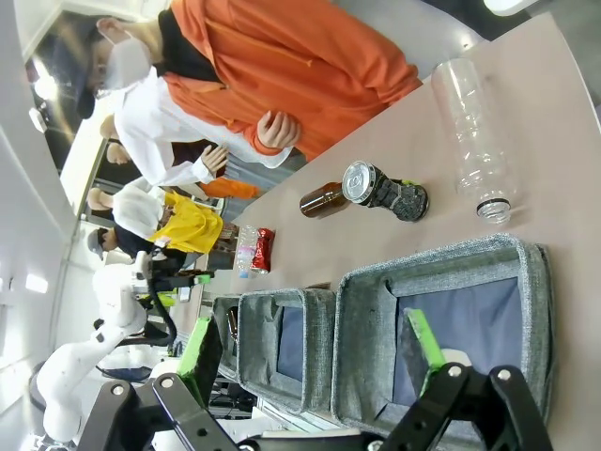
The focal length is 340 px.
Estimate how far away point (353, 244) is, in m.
0.64
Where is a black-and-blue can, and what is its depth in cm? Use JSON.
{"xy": [386, 193], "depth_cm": 45.2}
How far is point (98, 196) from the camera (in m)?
2.24
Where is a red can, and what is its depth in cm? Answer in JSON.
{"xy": [263, 249], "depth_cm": 96.1}
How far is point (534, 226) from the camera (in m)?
0.33
